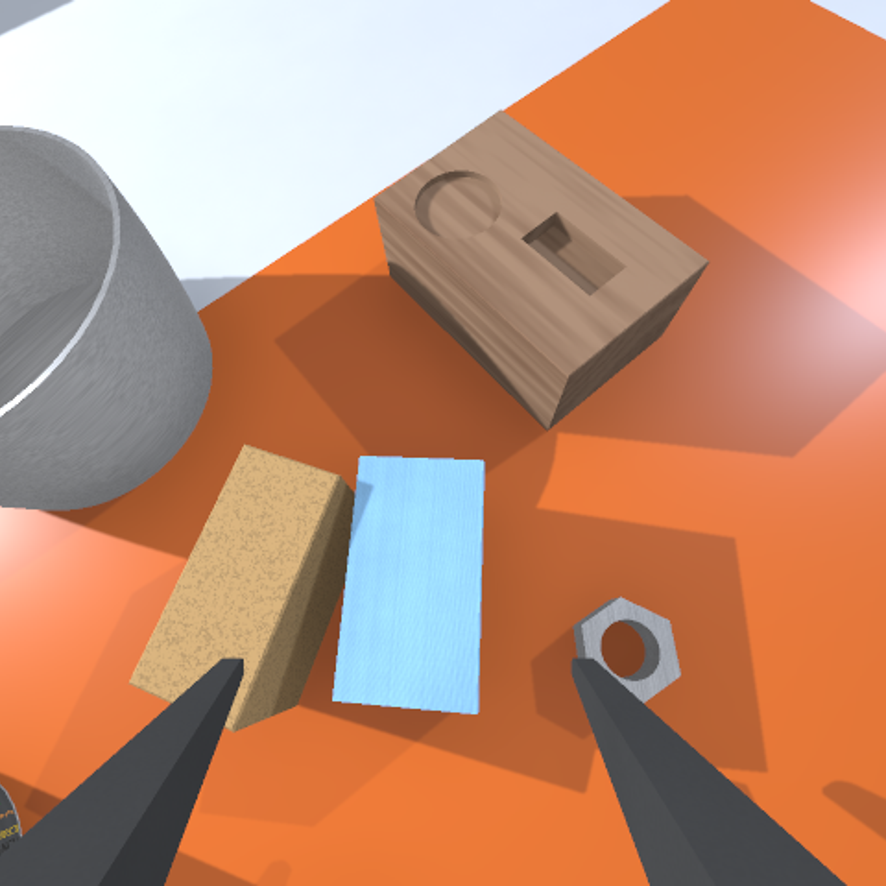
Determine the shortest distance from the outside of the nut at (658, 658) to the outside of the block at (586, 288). 3.0 inches
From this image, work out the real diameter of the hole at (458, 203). 1.5 inches
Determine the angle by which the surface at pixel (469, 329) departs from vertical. 0 deg
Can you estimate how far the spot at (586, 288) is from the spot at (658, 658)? 5.7 inches
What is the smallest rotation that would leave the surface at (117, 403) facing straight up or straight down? 86 deg
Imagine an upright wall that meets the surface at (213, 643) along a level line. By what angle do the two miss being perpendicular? 0 deg
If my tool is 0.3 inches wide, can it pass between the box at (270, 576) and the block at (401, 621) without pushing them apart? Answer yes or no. no
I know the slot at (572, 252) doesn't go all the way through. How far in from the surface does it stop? 0.3 inches
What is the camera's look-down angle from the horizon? 70 deg
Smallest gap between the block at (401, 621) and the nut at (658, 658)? 1.5 inches
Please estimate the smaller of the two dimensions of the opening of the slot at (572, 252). 0.8 inches
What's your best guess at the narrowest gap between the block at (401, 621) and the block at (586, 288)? 1.8 inches
